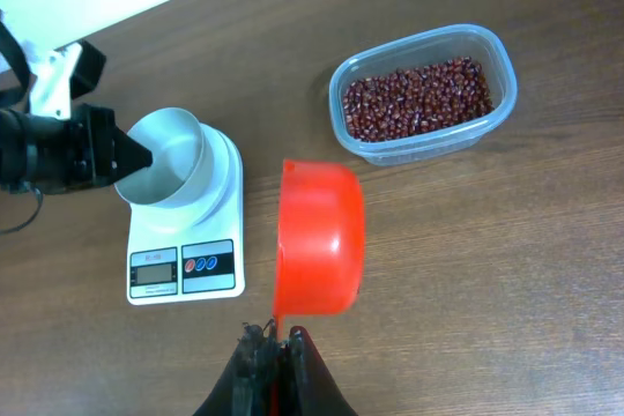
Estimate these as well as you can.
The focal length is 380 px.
The physical width of the scale seen at (182,195) comes out to 13.8 centimetres.
The estimated length of the scale seen at (182,195) is 21.9 centimetres.
The scale seen at (182,195) is at a depth of 39.9 centimetres.
